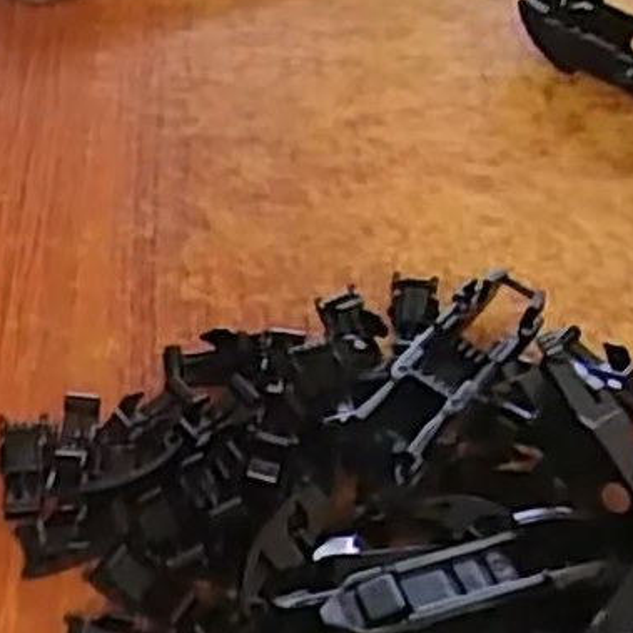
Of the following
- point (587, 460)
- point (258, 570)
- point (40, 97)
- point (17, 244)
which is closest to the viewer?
point (258, 570)

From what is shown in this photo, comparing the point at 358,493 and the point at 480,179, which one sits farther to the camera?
the point at 480,179

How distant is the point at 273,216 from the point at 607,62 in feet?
0.36

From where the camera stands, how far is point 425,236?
302 millimetres

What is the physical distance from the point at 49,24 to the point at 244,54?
6.2 cm

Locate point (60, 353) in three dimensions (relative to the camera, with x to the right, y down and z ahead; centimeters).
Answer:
(-6.5, 0.9, 27.4)

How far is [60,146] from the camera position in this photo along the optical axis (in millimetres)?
311

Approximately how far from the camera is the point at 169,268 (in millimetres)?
291

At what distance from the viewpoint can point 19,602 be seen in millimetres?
239

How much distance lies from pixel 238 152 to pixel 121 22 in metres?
0.07

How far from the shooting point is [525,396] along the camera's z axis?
0.26 m

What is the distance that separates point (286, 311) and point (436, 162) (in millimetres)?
66

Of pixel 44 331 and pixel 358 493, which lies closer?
pixel 358 493

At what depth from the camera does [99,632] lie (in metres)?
0.23

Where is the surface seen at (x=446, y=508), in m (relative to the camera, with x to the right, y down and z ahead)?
(0.028, 0.042, 0.248)

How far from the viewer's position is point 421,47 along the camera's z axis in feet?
1.11

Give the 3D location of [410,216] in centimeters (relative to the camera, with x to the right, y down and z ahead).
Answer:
(2.5, -2.8, 30.6)

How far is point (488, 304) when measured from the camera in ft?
0.94

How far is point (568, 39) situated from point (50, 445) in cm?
19.3

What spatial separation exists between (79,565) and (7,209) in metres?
0.10

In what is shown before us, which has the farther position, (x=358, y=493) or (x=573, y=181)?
(x=573, y=181)

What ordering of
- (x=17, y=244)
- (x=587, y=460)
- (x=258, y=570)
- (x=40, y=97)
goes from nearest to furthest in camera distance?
(x=258, y=570) → (x=587, y=460) → (x=17, y=244) → (x=40, y=97)

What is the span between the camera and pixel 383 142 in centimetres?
32.0
